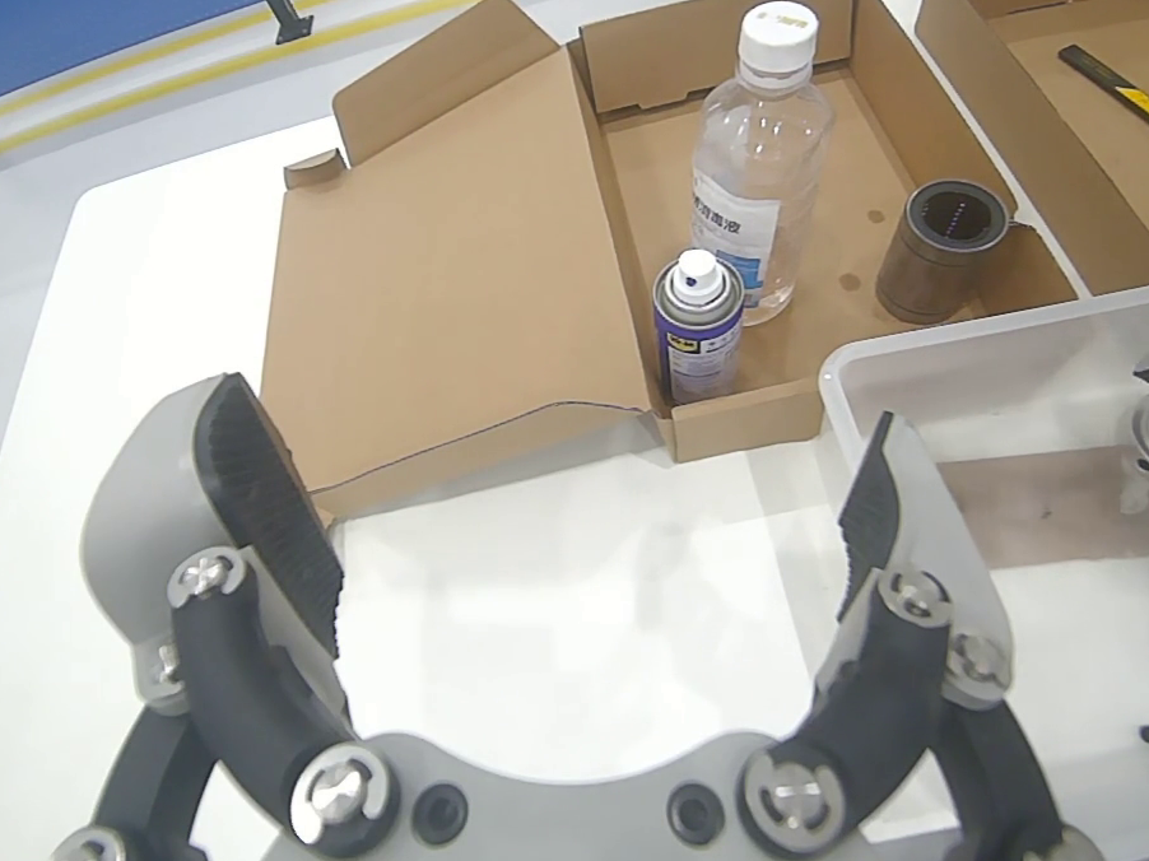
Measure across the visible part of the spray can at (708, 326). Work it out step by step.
True size ≈ 4.0 cm
Endpoints: (656, 326), (740, 326)
Size in the image = 740 − 656 = 84 px
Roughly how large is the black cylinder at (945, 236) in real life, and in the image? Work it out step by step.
True size ≈ 8.2 cm
Endpoints: (899, 317), (975, 185)
Size in the image = √((975 − 899)² + (317 − 185)²) = 152 px
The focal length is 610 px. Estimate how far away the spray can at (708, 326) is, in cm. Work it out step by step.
Distance = focal length × true size / size in the image = 610 × 4.0 / 84 = 29.0 cm
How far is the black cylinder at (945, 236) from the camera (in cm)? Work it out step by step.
Distance = focal length × true size / size in the image = 610 × 8.2 / 152 = 32.9 cm
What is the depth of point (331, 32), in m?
2.206
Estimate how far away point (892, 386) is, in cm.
28.9
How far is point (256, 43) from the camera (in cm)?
225.1
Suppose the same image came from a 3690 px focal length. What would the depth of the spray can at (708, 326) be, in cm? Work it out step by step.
Distance = focal length × true size / size in the image = 3690 × 4.0 / 84 = 175.7 cm
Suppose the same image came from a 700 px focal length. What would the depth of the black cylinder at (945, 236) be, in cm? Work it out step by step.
Distance = focal length × true size / size in the image = 700 × 8.2 / 152 = 37.8 cm
